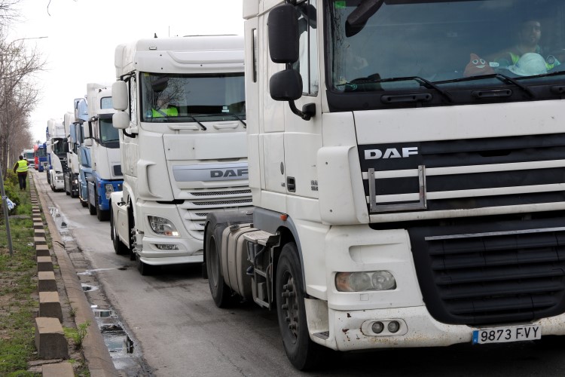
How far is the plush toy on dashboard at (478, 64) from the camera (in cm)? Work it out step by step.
Edges: (463, 72), (494, 72)
Actual size ~ 21.6 cm
Size in pixels = 494 - 463 = 31 px
Focal length ~ 880 px
Depth = focal length * actual size / size in pixels = 880 * 21.6 / 31 = 613.2 cm
